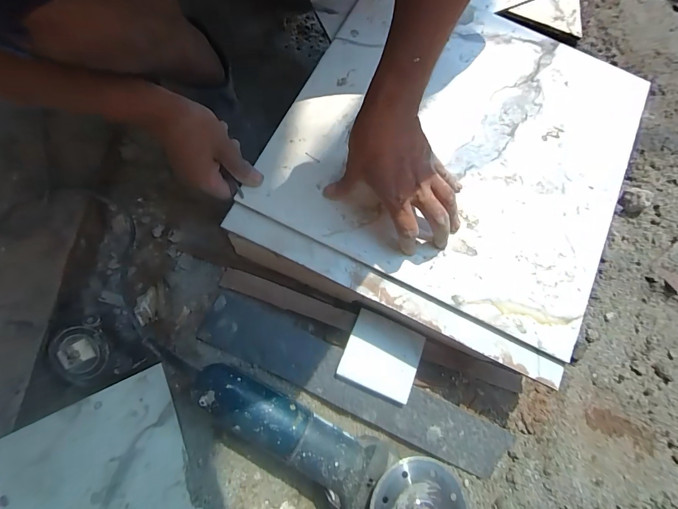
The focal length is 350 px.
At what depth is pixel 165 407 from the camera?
38.4 centimetres

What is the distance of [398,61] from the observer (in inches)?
11.22

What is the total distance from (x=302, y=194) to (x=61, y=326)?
0.318 metres

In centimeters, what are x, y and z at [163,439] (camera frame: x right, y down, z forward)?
(-18.6, 19.6, 37.1)

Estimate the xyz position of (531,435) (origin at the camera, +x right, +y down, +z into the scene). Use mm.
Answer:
(235, 219, 427)

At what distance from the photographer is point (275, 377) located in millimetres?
413

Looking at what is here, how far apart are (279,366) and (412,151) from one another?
28.3cm

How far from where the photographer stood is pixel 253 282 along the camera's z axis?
0.441 meters

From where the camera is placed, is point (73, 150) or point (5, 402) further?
point (73, 150)

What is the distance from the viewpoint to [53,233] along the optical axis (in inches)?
16.11

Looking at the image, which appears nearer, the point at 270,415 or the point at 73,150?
the point at 270,415

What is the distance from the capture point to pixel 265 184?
1.302 ft

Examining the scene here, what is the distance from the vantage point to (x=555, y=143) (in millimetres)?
434

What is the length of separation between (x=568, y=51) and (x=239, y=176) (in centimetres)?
46.8

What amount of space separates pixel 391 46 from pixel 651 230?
1.677 ft

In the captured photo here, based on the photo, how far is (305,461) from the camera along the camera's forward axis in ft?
1.115

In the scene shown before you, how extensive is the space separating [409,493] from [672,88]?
30.20 inches

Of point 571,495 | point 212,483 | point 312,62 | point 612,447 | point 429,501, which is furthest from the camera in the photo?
point 312,62

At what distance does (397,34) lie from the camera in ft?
0.938

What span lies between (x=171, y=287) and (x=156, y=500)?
22.1 cm

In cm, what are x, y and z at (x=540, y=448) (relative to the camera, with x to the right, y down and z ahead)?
(24.0, 23.1, 41.9)

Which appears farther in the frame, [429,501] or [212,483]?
[212,483]

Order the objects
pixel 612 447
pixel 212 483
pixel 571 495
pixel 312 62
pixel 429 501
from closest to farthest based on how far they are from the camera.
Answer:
pixel 429 501
pixel 212 483
pixel 571 495
pixel 612 447
pixel 312 62
